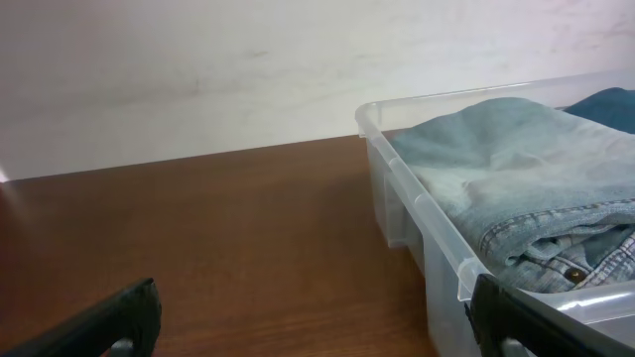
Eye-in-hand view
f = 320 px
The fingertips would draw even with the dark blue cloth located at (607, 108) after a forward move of 27cm.
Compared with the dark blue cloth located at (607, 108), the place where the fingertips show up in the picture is lower.
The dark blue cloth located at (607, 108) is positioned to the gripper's right.
